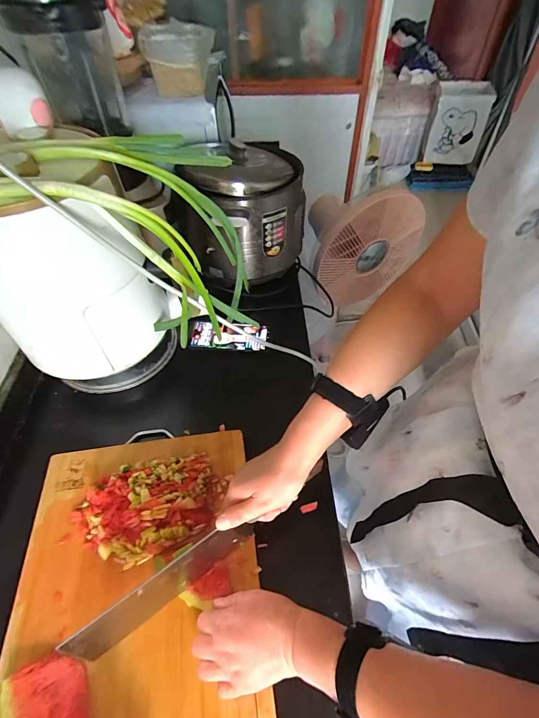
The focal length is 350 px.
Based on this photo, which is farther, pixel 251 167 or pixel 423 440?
pixel 251 167

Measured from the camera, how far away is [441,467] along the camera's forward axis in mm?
307

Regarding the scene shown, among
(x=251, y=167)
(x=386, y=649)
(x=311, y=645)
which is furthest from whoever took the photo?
(x=251, y=167)

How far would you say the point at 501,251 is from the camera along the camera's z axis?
19.6cm

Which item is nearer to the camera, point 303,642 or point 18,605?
point 303,642

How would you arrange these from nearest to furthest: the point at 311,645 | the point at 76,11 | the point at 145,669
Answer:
the point at 311,645 → the point at 145,669 → the point at 76,11

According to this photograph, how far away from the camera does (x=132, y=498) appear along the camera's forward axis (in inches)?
18.28

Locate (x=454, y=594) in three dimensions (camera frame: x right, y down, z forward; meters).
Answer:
(0.167, 0.213, 0.302)

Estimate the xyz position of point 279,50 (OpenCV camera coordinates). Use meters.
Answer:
(0.036, -1.071, 1.310)

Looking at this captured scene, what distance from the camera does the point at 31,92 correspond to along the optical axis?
0.453m

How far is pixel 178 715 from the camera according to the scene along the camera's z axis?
0.348 meters

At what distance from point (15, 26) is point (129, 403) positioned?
1.960 ft

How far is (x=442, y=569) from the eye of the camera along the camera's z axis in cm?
29.7

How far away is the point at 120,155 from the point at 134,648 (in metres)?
0.569

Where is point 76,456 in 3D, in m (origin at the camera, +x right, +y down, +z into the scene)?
(-0.299, 0.154, 0.547)

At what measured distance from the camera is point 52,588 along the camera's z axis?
0.422 m

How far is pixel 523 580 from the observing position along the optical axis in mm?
243

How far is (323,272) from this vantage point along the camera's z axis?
40.52 inches

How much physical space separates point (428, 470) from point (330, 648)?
0.193m

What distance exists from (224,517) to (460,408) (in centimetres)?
25.9

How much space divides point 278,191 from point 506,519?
0.654 meters

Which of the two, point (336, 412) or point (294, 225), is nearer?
point (336, 412)

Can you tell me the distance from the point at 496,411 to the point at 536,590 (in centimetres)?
17.2
